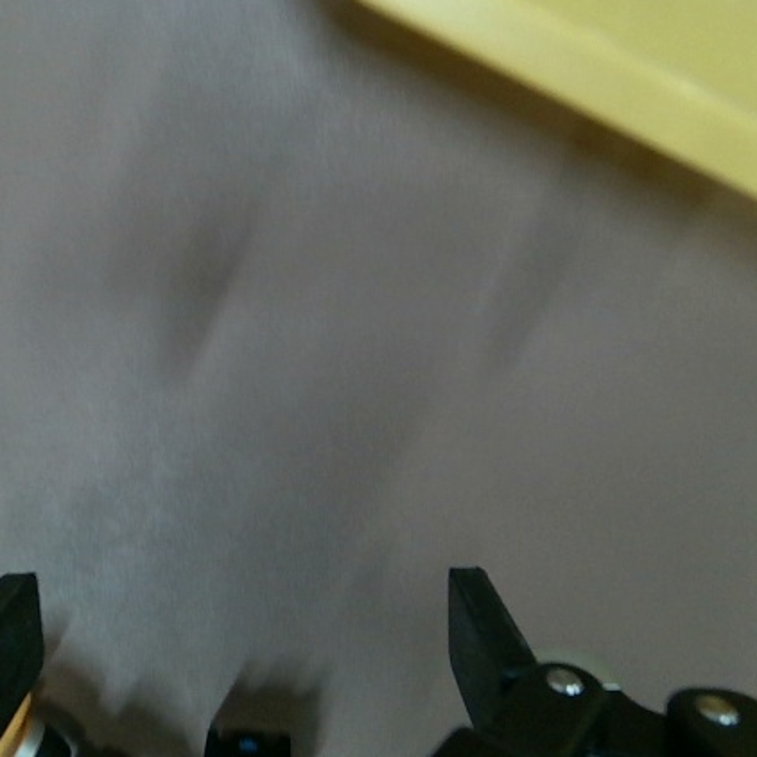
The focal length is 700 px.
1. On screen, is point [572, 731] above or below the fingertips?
Point [572, 731] appears below the fingertips in the image.
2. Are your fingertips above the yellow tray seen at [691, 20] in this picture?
No.
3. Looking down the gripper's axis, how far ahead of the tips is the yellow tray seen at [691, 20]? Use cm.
About 3.2 centimetres, forward only.
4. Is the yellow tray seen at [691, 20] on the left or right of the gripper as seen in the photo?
Right, that's it.
